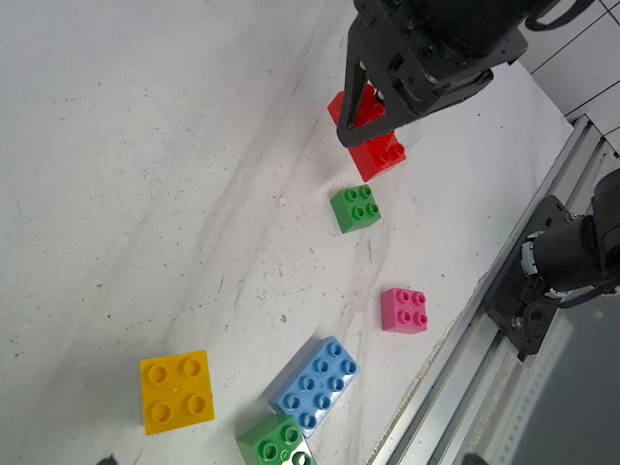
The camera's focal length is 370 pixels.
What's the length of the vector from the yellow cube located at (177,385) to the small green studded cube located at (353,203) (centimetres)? 20.8 centimetres
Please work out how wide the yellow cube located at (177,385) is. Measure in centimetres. 3.1 centimetres
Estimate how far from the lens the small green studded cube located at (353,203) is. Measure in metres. 0.316 metres
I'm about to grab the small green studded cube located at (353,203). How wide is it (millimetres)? 35 millimetres
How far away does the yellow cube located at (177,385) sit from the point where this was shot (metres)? 0.173 metres
